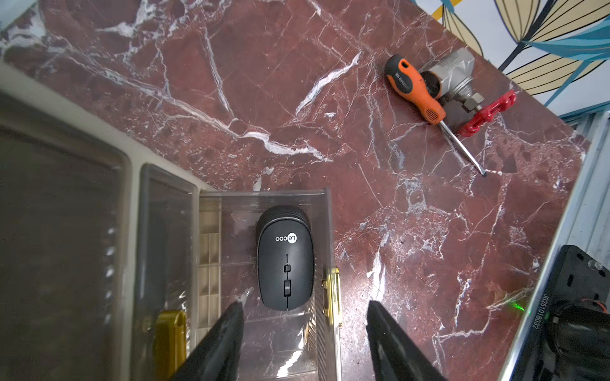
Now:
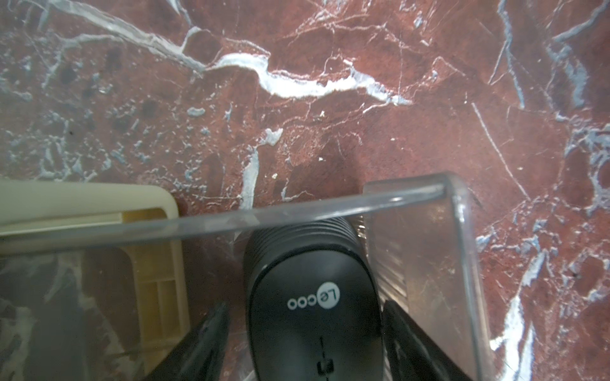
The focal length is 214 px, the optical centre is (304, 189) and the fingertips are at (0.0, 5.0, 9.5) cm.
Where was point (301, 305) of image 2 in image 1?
[280, 240]
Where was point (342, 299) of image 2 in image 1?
[297, 240]
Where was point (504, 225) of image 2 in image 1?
[372, 218]
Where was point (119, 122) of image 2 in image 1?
[192, 157]
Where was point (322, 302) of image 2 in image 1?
[289, 240]
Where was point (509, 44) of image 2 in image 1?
[373, 141]
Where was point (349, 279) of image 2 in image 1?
[300, 232]
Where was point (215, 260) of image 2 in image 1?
[235, 229]
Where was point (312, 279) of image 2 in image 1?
[286, 230]
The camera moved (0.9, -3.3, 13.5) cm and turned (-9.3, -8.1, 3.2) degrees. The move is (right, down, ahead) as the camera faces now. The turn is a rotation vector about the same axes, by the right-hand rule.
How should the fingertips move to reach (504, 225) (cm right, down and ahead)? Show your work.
Same point in image 1: (372, 218)
Lens distortion: small
Without the rotation = (372, 218) rotated by (9.3, 8.1, -3.2) degrees = (407, 179)
Disparity in x = 407 − 504 = -97 px
Pixels from centre = 407 − 304 = 103 px
Depth = (focal length × move right − pixels from centre × move ahead) / disparity = (214 × 0.9 − 103 × 13.5) / (-97) = (192.6 − 1390.5) / (-97) = -1197.9 / (-97) = 12.3 cm
Right of the camera = (x − centre x) × depth / focal length = (504 − 304) × 12.3 / 214 = 11.5 cm
Down from the camera = (y − centre y) × depth / focal length = (225 − 189) × 12.3 / 214 = 2.1 cm
From the fingertips = (right, down, depth) − fingertips = (11.5, 2.1, 12.3) − (0.0, 5.0, 9.5) = (11.5, -2.9, 2.8) cm
If I closed now, would that point be between the fingertips? no
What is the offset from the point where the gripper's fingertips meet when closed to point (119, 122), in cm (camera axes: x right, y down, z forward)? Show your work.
Same point in image 1: (192, 157)
Lens distortion: small
Without the rotation = (192, 157) rotated by (9.3, 8.1, -3.2) degrees = (223, 129)
Disparity in x = 223 − 119 = 104 px
Pixels from centre = 223 − 304 = -81 px
Depth = (focal length × move right − pixels from centre × move ahead) / disparity = (214 × 0.9 − (-81) × 13.5) / 104 = (192.6 − (-1093.5)) / 104 = 1286.1 / 104 = 12.4 cm
Right of the camera ≈ -10.8 cm
Down from the camera ≈ -3.6 cm
From the fingertips = (right, down, depth) − fingertips = (-10.8, -3.6, 12.4) − (0.0, 5.0, 9.5) = (-10.8, -8.6, 2.9) cm
If I closed now, would that point be between the fingertips? no
